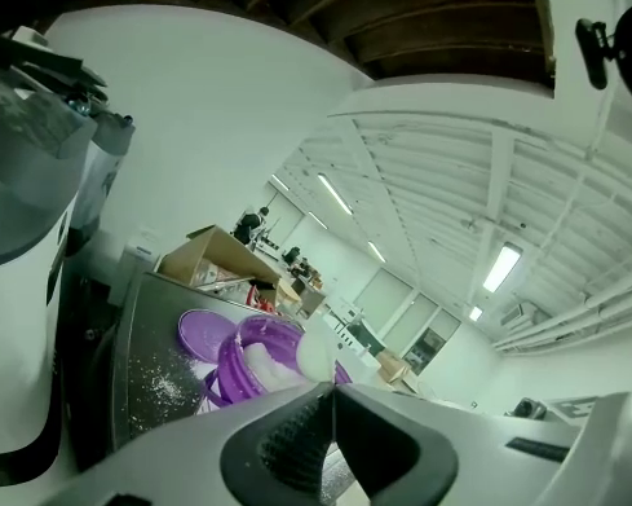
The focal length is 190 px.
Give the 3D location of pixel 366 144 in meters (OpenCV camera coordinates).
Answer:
(0.614, -1.398, 2.353)

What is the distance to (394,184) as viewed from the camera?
256.1cm

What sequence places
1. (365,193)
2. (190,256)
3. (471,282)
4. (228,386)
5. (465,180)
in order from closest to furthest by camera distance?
(228,386)
(190,256)
(465,180)
(471,282)
(365,193)

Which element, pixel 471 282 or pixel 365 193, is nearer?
pixel 471 282

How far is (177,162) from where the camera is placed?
100.4cm

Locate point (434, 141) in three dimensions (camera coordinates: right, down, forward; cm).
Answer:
(105.8, -106.4, 155.2)

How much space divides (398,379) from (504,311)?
2.974 m

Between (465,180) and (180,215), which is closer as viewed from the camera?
(180,215)

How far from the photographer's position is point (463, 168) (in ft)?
5.016

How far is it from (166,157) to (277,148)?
708 mm

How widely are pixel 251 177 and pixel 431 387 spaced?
16.760 ft

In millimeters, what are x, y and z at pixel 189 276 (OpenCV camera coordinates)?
(-476, 74, 671)

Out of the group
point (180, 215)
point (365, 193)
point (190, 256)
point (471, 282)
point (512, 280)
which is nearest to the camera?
point (190, 256)

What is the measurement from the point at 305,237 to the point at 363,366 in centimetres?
349.2

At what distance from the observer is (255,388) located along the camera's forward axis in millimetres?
125

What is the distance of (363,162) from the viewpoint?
2.606m

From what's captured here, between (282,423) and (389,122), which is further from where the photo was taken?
(389,122)

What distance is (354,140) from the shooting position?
7.647 feet

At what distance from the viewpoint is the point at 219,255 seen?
3.135ft

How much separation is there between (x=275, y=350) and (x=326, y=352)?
18.3cm

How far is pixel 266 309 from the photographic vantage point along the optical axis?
0.705 meters

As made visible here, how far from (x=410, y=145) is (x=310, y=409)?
2.347 metres

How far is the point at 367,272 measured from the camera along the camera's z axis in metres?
5.012
